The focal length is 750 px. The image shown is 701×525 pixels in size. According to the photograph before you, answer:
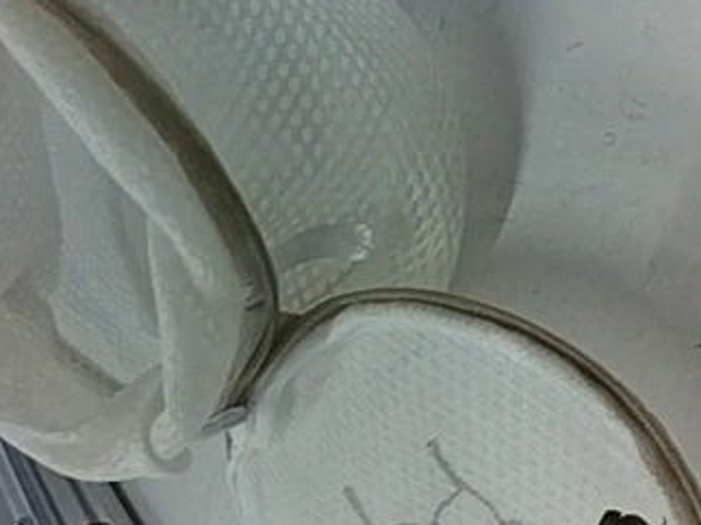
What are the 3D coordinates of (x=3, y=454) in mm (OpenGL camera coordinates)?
(-214, -122, -420)

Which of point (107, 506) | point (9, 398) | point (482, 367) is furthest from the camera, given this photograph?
point (107, 506)

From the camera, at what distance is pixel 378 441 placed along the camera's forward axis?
0.20 m

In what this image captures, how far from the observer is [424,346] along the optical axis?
0.18 metres

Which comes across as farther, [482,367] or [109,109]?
[482,367]

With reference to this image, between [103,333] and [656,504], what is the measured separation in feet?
0.53

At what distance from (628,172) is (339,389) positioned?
0.318ft

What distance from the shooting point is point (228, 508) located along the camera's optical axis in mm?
291

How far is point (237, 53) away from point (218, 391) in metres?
0.08

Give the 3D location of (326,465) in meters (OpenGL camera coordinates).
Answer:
(-0.007, -0.060, -0.214)

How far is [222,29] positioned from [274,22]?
14 millimetres

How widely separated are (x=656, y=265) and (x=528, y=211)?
0.04 metres

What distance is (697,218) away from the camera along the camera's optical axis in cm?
17.6

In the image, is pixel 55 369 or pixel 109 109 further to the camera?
pixel 55 369

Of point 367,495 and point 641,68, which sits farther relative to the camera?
point 367,495

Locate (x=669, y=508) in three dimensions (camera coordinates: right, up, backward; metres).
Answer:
(0.072, -0.057, -0.154)

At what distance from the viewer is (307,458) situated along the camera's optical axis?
0.22m

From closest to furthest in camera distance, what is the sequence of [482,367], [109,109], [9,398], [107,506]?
[109,109] < [482,367] < [9,398] < [107,506]

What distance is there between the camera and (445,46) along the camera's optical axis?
0.779 ft

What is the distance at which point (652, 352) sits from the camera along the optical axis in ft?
0.60

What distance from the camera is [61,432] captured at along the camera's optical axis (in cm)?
20.0

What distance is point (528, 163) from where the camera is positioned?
21.3 cm

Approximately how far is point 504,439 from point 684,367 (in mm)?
49
